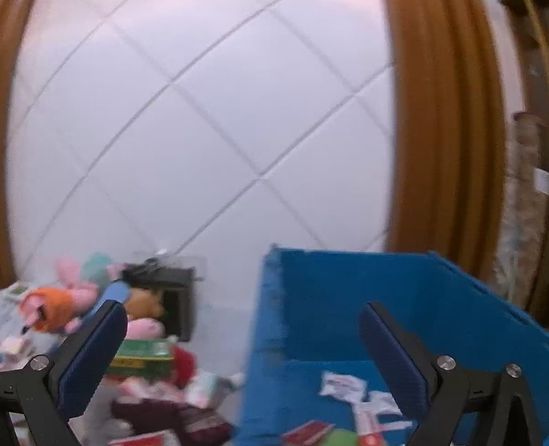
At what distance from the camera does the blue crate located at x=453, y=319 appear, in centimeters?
45.5 cm
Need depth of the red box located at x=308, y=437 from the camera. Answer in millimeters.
333 mm
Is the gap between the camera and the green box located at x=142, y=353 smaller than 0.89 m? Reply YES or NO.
YES
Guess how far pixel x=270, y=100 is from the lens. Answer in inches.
32.1 in
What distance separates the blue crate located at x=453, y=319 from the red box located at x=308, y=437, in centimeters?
35.3 cm
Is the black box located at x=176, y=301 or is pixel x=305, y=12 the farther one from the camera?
pixel x=305, y=12
